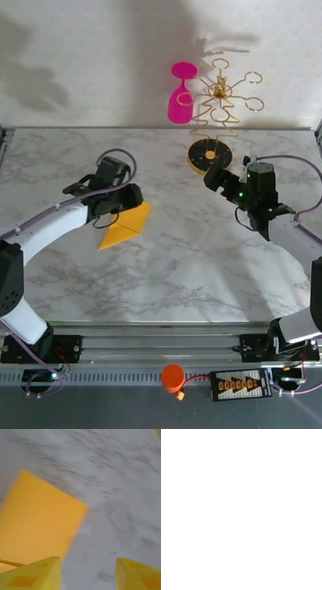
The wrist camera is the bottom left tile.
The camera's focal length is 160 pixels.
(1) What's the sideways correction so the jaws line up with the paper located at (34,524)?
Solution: 65 mm left.
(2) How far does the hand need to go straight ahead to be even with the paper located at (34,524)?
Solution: Around 91 mm.
